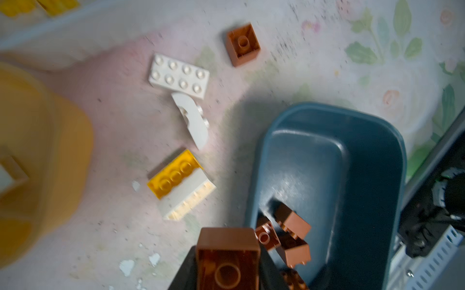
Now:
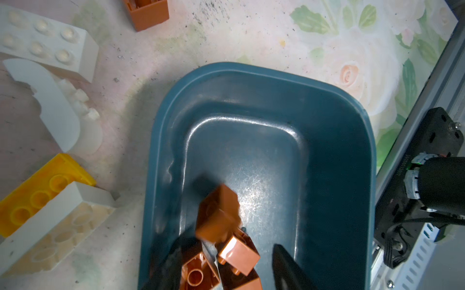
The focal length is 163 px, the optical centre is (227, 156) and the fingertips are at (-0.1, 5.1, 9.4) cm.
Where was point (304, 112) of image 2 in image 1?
[350, 132]
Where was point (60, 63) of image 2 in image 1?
[194, 93]
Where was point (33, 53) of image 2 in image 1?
[181, 86]
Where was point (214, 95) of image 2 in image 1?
[289, 118]
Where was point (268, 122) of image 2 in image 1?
[319, 134]
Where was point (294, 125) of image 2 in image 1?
[340, 138]
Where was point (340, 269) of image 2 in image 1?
[368, 246]
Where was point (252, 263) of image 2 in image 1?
[305, 231]
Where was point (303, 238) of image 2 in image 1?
[339, 225]
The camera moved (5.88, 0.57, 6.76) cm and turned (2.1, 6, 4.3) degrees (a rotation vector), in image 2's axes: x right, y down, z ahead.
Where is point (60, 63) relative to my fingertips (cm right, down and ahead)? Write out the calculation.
Match in image 1: (194, 93)
Lens distortion: small
Corrected for the turn = (194, 93) rotated by (-2.1, -6, -4.3) degrees = (172, 101)
Parallax in x = 172 - 60 = 112 px
Pixels from centre = 172 - 227 = -55 px
Depth = (focal length * move right - pixels from centre * move ahead) / parallax = (163 * 5.88 - (-55) * 6.76) / 112 = (958.44 - (-371.8)) / 112 = 1330.24 / 112 = 11.9 cm
Right of the camera ~ -12.1 cm
Down from the camera ~ -6.4 cm
Offset = (right, down, depth) - fingertips = (-12.1, -6.4, 11.9) - (-0.1, 5.1, 9.4) = (-12.0, -11.5, 2.5) cm
Is that point where the fingertips would close? no
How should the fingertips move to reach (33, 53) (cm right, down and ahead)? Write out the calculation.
Match in image 1: (181, 86)
Lens distortion: small
Corrected for the turn = (181, 86) rotated by (-2.1, -6, -4.3) degrees = (158, 95)
Parallax in x = 158 - 33 = 125 px
Pixels from centre = 158 - 227 = -69 px
Depth = (focal length * move right - pixels from centre * move ahead) / parallax = (163 * 5.88 - (-69) * 6.76) / 125 = (958.44 - (-466.44)) / 125 = 1424.88 / 125 = 11.4 cm
Right of the camera ~ -13.5 cm
Down from the camera ~ -6.8 cm
Offset = (right, down, depth) - fingertips = (-13.5, -6.8, 11.4) - (-0.1, 5.1, 9.4) = (-13.4, -11.9, 2.0) cm
Is that point where the fingertips would close? no
